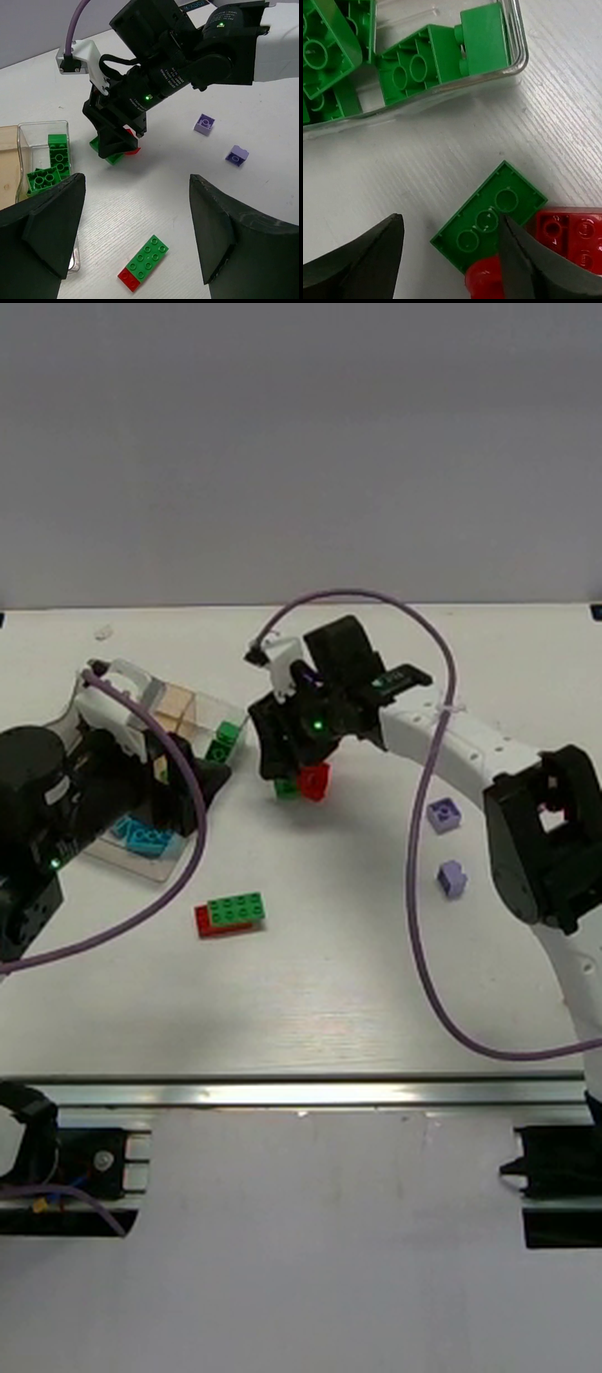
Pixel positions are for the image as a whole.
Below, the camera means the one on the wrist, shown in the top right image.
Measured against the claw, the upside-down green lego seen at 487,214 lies right.
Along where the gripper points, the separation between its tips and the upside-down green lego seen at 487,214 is 1.8 centimeters.
